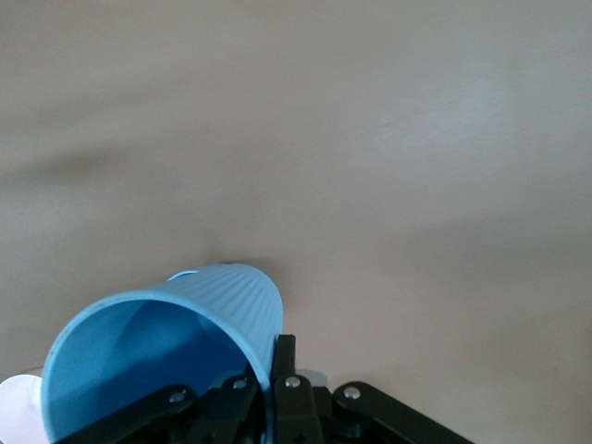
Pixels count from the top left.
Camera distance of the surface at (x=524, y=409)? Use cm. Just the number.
49
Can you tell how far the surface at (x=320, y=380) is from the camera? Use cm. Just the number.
50
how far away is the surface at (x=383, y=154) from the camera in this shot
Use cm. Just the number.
47
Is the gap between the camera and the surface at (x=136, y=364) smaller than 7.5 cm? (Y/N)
N.
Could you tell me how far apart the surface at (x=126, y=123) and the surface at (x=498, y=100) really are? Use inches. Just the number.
19
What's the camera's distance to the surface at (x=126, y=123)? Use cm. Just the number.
49
